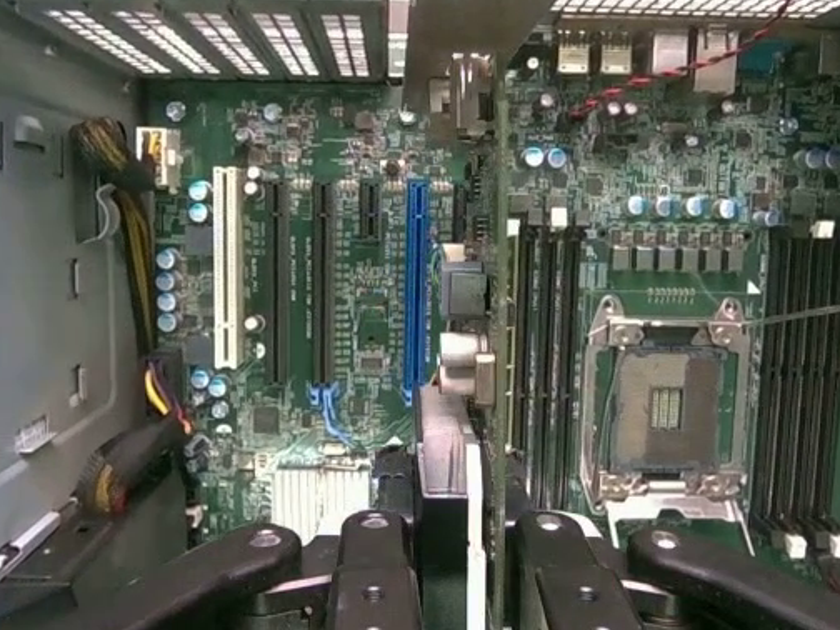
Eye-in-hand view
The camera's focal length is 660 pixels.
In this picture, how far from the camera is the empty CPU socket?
30.2 cm
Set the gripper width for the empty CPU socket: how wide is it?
4.9 cm
